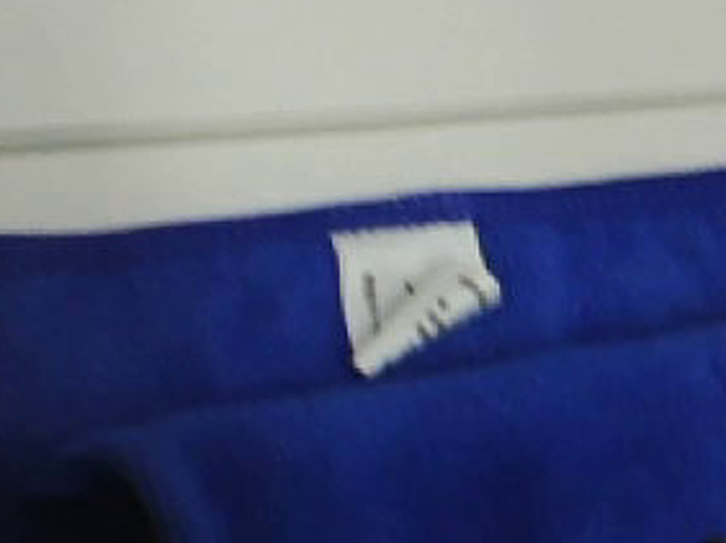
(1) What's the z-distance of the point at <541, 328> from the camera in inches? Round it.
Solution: approx. 8 in
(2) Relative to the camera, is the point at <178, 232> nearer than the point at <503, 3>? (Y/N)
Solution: Y
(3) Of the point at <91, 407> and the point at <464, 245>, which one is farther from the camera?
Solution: the point at <464, 245>
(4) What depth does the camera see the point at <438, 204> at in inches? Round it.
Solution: approx. 8 in
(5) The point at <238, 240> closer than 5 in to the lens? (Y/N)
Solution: N
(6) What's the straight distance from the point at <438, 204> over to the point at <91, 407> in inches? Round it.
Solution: approx. 3 in
